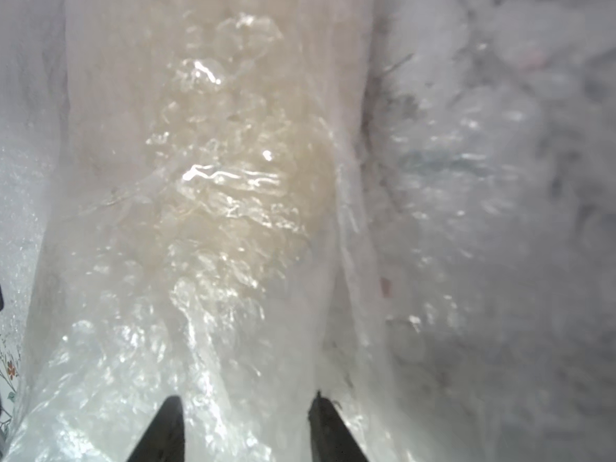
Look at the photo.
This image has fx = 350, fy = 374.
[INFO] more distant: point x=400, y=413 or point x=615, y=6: Point x=400, y=413
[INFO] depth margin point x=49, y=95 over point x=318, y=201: 8.6 centimetres
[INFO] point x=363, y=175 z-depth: 11.4 centimetres
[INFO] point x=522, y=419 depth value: 10.0 centimetres
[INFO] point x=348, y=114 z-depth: 11.5 centimetres
